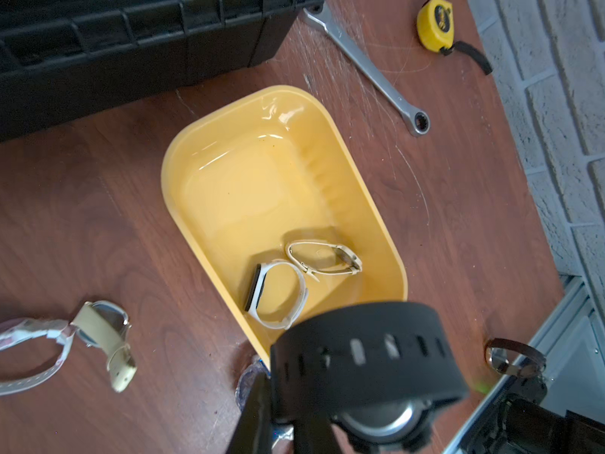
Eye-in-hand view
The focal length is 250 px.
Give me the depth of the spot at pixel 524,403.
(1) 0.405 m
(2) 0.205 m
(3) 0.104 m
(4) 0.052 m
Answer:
1
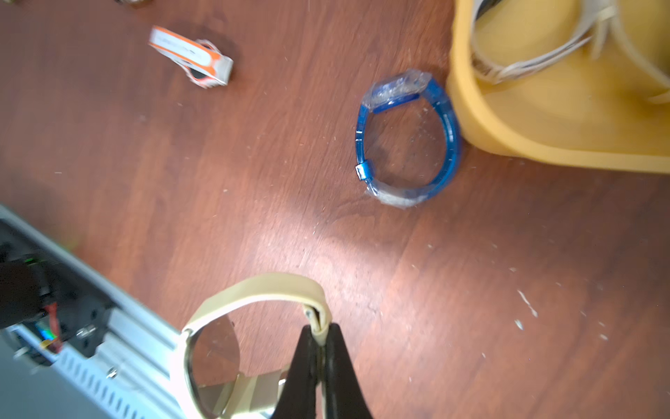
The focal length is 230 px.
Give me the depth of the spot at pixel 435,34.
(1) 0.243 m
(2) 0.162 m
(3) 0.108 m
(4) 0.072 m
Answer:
2
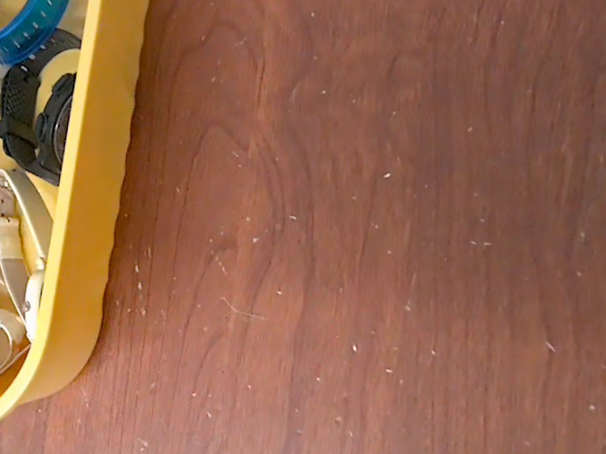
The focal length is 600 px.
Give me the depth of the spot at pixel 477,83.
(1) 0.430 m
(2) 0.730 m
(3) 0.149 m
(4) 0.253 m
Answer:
4
